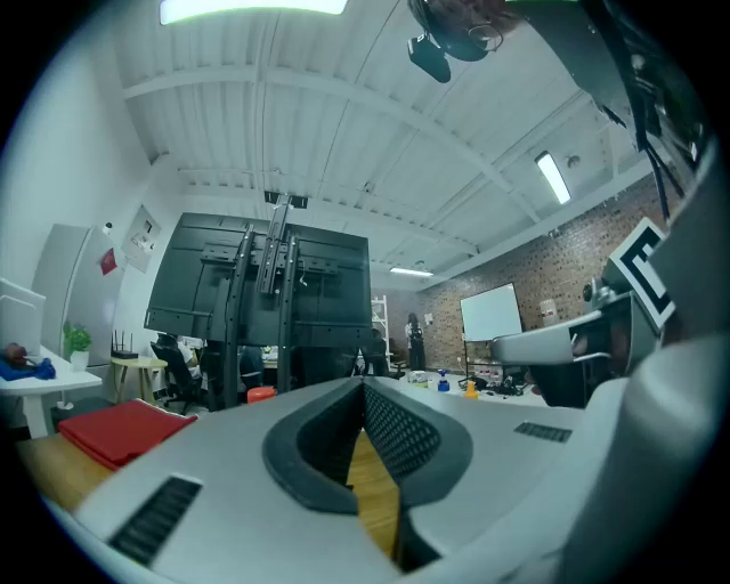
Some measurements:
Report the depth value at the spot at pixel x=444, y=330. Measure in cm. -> From the lens, the spot at pixel x=444, y=330 is about 454.1cm away.
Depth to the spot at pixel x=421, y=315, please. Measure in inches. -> Seen from the camera, the spot at pixel x=421, y=315 lies at a depth of 219.3in.
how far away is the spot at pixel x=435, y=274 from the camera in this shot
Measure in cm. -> The spot at pixel x=435, y=274 sits 515.1cm from the camera.
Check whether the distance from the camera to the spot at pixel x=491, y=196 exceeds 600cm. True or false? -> False.
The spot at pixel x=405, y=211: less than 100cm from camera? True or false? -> False.
